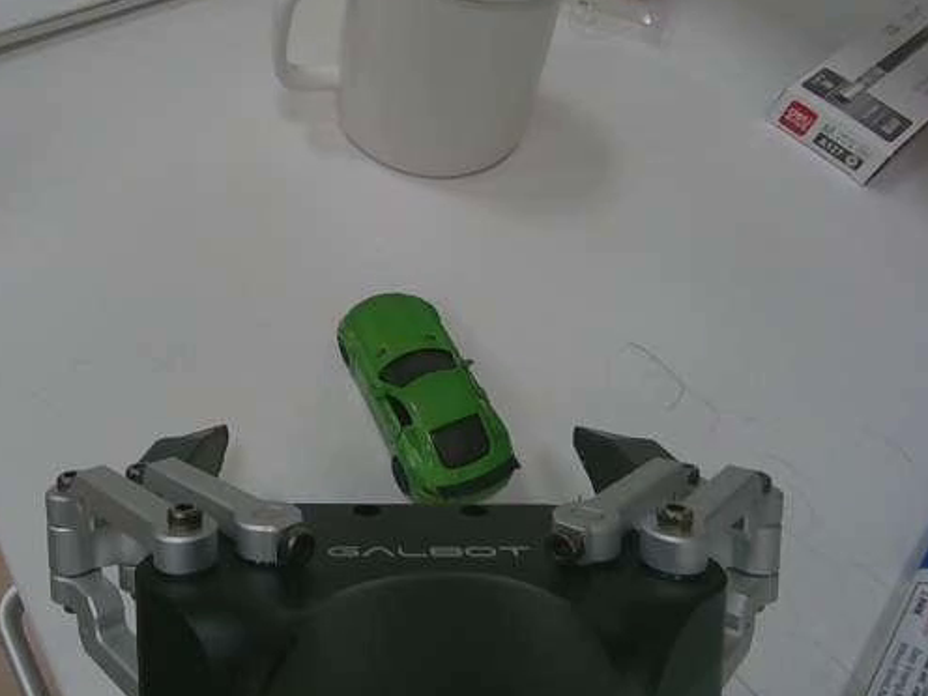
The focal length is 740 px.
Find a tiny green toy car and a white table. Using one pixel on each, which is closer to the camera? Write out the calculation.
Tiny green toy car: pixel (421, 418), depth ≈ 23.5 cm
White table: pixel (60, 232), depth ≈ 29.3 cm
Compare the depths: 23.5 < 29.3
Closer to the camera: tiny green toy car
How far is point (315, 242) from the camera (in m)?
0.304
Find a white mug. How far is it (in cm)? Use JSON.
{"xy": [453, 25], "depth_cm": 27.0}
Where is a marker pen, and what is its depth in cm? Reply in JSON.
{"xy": [923, 622], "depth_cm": 22.7}
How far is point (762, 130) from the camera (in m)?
0.376
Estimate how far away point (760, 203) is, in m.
0.345
